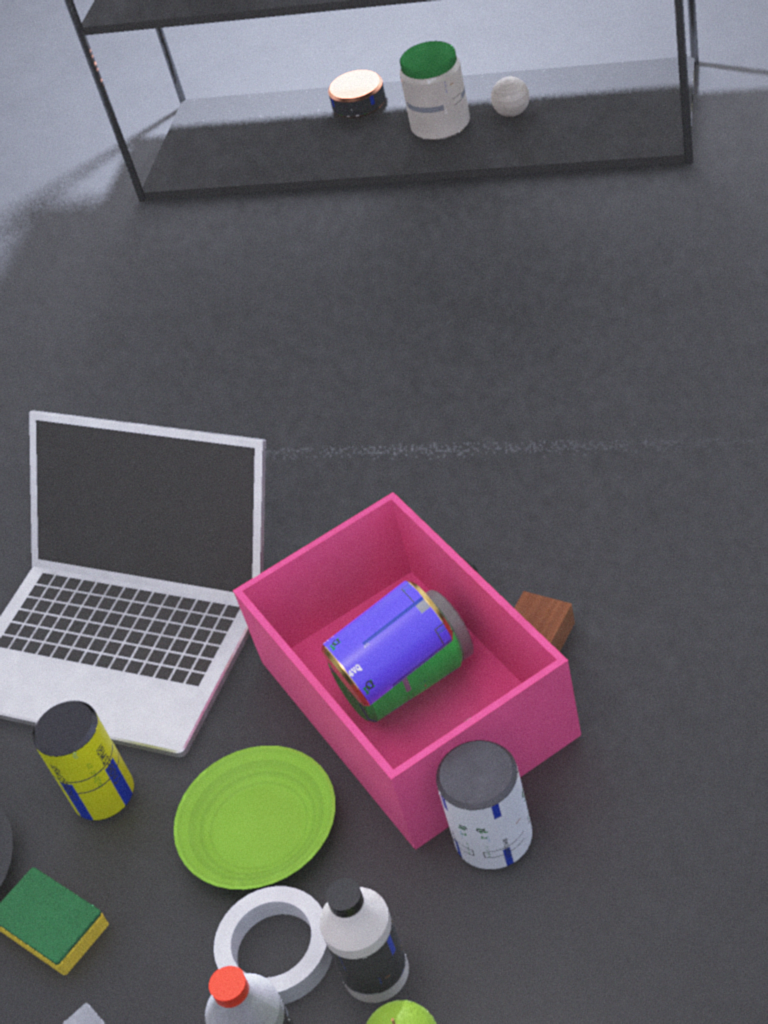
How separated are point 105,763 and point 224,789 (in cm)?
12.2

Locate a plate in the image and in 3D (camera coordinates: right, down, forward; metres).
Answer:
(254, 817), at (-0.128, 0.301, 1.515)

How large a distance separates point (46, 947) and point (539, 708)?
51.2cm

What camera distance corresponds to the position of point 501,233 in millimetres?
2099

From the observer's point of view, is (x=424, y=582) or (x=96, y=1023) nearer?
(x=96, y=1023)

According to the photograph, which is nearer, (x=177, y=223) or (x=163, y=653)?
(x=163, y=653)

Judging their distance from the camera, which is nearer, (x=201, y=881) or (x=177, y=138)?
(x=201, y=881)

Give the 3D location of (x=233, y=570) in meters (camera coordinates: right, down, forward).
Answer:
(-0.167, 0.065, 1.702)

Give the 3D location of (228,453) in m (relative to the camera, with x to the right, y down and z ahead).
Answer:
(-0.169, -0.064, 1.673)

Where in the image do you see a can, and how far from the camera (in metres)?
(484, 804), 1.351 metres

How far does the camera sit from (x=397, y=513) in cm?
162.6

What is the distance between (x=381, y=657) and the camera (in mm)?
1441

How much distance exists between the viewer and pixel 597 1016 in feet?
4.301

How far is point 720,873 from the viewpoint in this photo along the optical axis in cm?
138.0

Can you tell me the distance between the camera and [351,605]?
5.495ft

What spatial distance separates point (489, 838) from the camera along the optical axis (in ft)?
4.544

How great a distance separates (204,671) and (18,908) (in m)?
0.315

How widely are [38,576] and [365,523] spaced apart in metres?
0.431

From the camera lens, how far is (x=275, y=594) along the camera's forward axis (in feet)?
5.246
